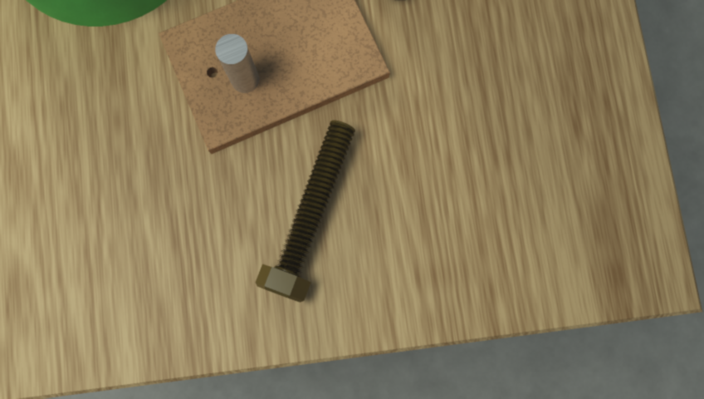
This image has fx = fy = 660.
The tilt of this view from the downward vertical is 10°.
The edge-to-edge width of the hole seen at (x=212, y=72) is 0.7 centimetres.
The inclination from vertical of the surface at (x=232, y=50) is 90°.
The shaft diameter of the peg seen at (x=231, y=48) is 1.7 centimetres.
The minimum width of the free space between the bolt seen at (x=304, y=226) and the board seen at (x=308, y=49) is 1.4 centimetres.
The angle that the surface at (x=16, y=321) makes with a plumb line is 90°.
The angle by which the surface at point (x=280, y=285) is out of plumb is 90°.
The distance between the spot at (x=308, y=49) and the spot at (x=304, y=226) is 10.7 centimetres.
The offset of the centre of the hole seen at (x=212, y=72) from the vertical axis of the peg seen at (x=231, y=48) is 2.0 centimetres.
